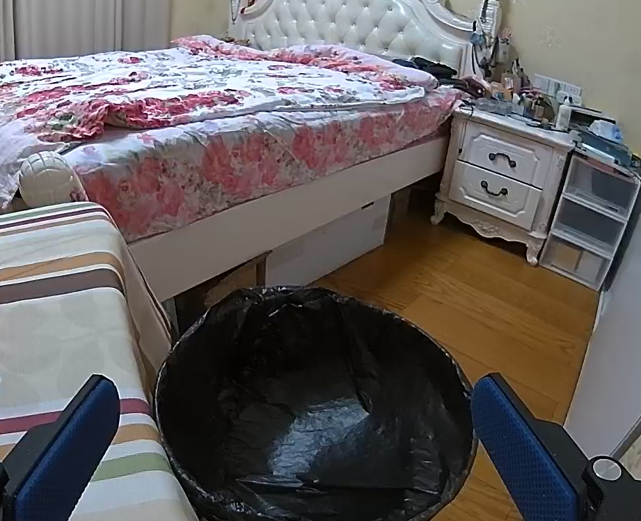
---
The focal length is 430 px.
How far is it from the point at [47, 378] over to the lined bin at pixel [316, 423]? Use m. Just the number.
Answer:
0.27
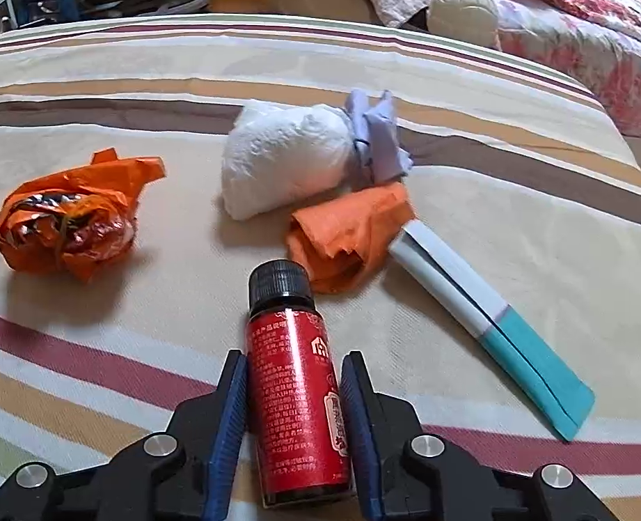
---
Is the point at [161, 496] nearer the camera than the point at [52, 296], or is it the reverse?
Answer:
point at [161, 496]
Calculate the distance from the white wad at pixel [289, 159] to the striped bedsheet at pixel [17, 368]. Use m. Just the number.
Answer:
0.12
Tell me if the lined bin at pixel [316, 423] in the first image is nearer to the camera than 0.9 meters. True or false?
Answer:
true
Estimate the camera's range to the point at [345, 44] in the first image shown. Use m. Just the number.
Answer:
2.22
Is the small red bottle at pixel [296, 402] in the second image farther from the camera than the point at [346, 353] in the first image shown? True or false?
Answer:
false
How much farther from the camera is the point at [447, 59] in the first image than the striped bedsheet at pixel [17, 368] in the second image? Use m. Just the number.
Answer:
1.81
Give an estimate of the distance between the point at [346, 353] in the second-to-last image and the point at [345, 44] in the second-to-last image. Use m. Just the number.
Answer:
2.21
